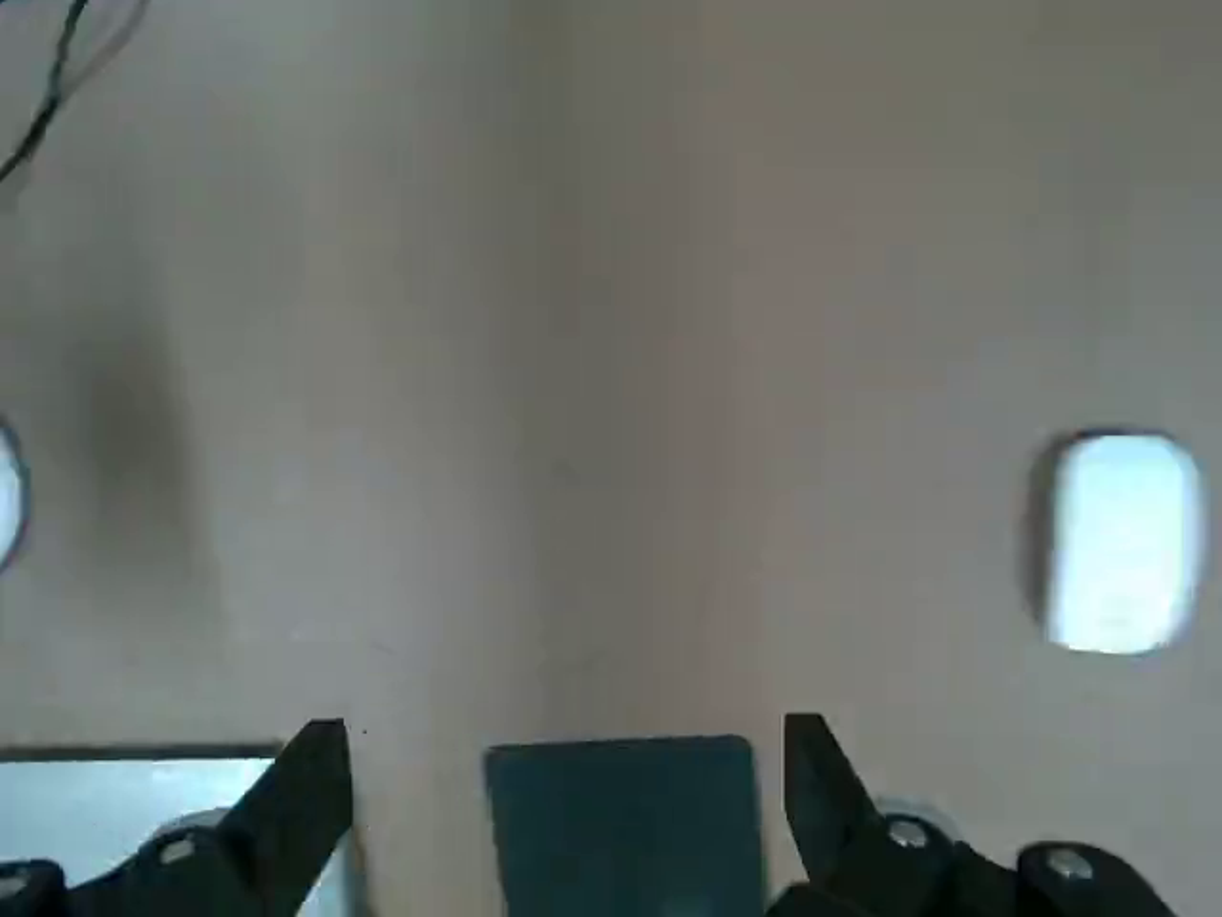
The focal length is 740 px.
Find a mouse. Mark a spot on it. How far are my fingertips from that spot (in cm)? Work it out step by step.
Where the fingertips would meet: pixel (573, 720), depth ≈ 15.6 cm
Mouse: pixel (1117, 541), depth ≈ 36.3 cm
Ahead = object depth - fingertip depth = 36.3 - 15.6 = 20.7 cm
Right of the fingertips ≈ 25.8 cm
Down from the fingertips ≈ -1.5 cm
Distance = √(ahead² + right² + down²) = √(20.7² + 25.8² + (-1.5)²) = 33.1 cm
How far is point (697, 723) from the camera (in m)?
0.42
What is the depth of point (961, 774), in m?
0.40
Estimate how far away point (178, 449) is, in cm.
45.3
